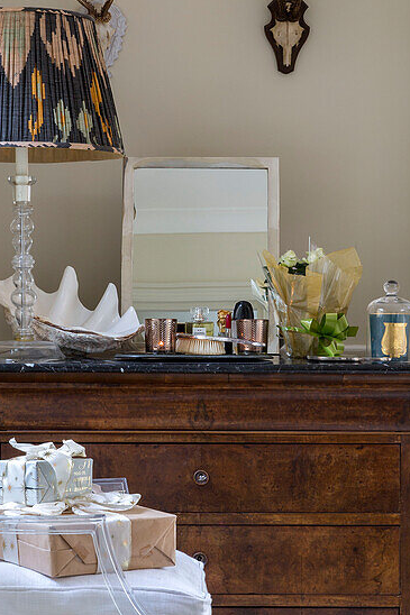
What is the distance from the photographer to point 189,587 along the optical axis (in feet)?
6.31

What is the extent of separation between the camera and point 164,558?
1.99m

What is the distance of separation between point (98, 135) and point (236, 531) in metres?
0.97

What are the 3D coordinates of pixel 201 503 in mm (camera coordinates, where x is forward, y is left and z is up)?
(2449, 8, -455)

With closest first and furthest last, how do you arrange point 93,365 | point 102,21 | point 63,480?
1. point 63,480
2. point 93,365
3. point 102,21

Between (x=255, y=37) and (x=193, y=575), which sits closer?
(x=193, y=575)

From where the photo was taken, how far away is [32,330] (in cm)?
255

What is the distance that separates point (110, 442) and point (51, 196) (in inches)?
32.5

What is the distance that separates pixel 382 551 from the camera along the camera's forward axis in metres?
2.46

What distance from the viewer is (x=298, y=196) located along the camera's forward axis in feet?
9.73

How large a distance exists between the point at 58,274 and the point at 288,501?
943mm

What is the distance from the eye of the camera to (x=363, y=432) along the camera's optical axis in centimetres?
246

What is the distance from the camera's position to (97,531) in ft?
6.12

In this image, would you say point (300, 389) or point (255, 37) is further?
point (255, 37)

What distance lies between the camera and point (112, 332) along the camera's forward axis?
2552 mm

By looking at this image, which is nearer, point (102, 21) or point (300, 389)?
point (300, 389)

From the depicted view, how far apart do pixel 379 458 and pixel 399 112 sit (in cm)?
105

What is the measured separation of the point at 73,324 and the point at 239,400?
1.63 ft

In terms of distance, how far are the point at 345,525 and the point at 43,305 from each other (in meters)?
0.93

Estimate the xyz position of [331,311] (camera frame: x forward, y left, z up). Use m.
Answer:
(2.62, -0.32, -0.01)

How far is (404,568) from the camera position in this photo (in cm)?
246

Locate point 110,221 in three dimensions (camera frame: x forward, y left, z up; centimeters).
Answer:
(294, 27, 24)

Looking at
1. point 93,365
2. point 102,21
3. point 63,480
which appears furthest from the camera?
point 102,21
